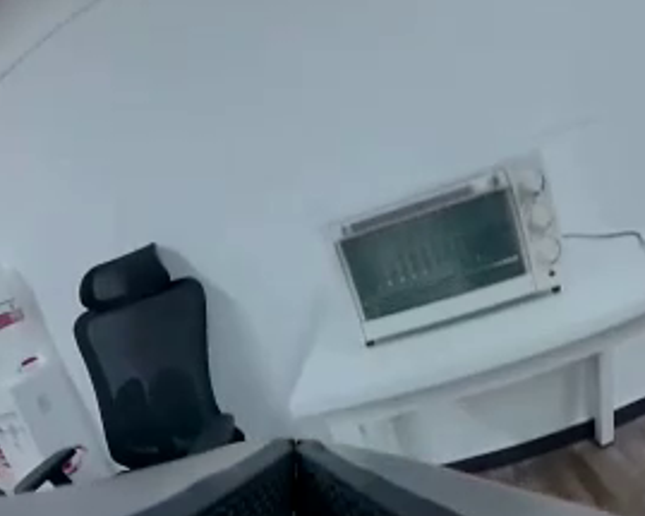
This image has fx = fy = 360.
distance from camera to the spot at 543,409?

About 111.2 centimeters.

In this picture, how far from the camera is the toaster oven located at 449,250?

About 64.3 centimeters.

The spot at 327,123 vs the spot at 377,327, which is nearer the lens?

The spot at 377,327 is in front.

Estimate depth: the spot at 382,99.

Around 104.8 centimeters.

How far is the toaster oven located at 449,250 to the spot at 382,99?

That's roughly 61.8 centimeters.

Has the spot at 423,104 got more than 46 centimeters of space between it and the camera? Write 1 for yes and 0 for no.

1

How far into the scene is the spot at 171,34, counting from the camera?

It's roughly 109.2 centimeters from the lens.

